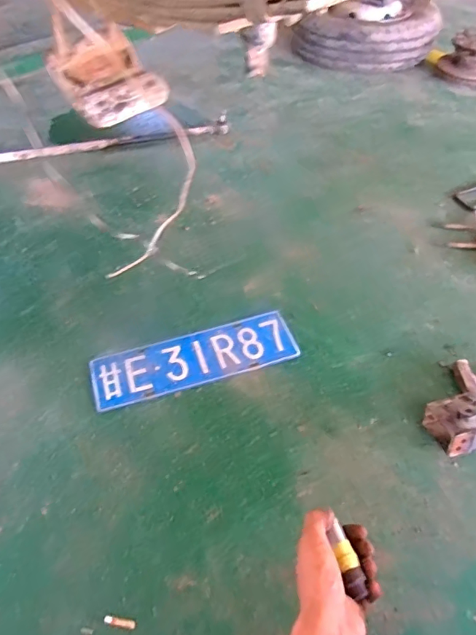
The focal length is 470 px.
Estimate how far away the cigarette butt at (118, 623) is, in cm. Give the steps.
Edges: (103, 620), (136, 625)
True span ≈ 5.0 cm
Span in pixels = √((136 − 103)² + (625 − 620)²) = 33 px
Depth = focal length × true span / span in pixels = 470 × 5.0 / 33 = 71.2 cm
